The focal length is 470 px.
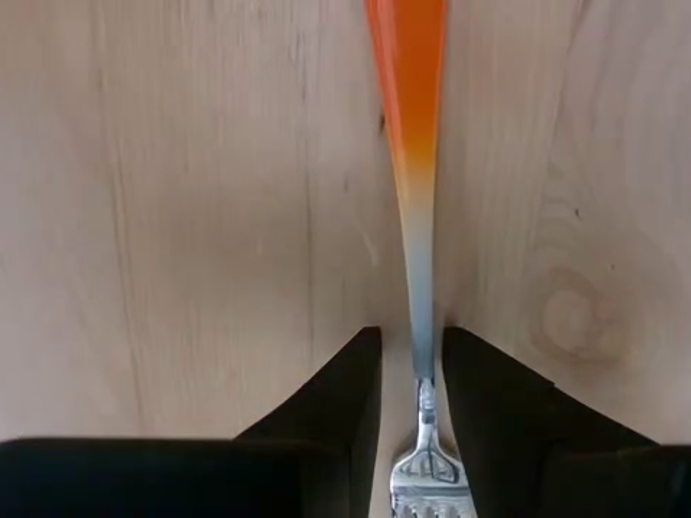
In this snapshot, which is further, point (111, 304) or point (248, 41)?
point (111, 304)

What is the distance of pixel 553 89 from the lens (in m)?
0.087

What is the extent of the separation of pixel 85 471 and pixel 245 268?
0.074m

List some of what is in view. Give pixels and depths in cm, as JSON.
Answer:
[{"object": "orange-handled fork", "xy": [418, 289], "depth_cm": 10.1}]

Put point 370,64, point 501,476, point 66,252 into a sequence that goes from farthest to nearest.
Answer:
point 66,252 → point 370,64 → point 501,476

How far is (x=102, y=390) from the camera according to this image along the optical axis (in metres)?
0.127

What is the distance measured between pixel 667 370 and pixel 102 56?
5.57 inches

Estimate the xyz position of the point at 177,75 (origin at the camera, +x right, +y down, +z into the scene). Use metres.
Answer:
(-0.034, -0.037, 0.096)

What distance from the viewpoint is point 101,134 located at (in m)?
0.103

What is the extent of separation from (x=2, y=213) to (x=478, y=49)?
4.44 inches

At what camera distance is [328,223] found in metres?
0.103

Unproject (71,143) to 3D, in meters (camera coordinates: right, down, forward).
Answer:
(-0.060, -0.025, 0.105)

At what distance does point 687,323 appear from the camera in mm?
99

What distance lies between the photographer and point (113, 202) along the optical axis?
0.354ft

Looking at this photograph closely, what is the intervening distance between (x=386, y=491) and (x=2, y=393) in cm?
10.9

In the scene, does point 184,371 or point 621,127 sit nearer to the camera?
point 621,127

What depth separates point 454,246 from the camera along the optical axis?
100mm

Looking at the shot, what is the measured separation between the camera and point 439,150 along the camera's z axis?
3.69 inches
